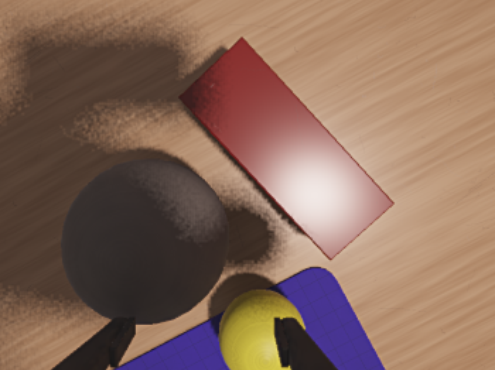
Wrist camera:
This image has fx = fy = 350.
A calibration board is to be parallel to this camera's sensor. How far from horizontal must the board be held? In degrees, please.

Approx. 6 deg.

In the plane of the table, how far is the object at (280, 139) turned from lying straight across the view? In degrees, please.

Approx. 47 deg.

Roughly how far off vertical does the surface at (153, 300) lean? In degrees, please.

Approx. 61 deg.

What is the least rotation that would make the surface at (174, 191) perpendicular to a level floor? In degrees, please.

Approx. 37 deg.

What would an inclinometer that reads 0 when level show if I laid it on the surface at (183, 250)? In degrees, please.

Approx. 36 deg.

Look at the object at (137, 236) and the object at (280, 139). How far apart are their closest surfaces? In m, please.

Approx. 0.015m.

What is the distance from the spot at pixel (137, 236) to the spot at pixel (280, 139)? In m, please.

Approx. 0.066m.

